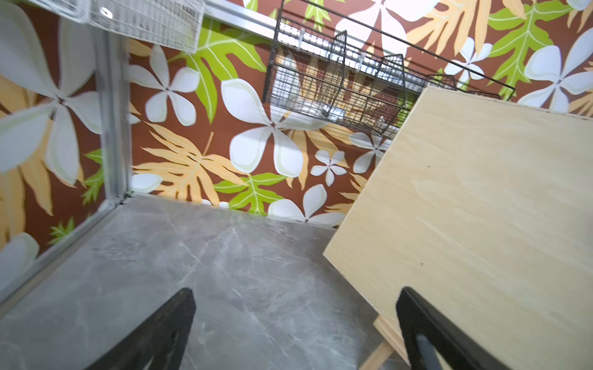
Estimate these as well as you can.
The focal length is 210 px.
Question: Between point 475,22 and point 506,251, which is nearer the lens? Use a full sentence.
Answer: Checking point 506,251 against point 475,22, the one with less depth is point 506,251.

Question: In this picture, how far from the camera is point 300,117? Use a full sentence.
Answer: The distance from the camera to point 300,117 comes out to 0.491 meters.

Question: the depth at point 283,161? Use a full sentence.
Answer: The range from the camera to point 283,161 is 0.531 meters.

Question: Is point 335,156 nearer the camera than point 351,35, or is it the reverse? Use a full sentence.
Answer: Between point 335,156 and point 351,35, the lens is nearest to point 351,35.

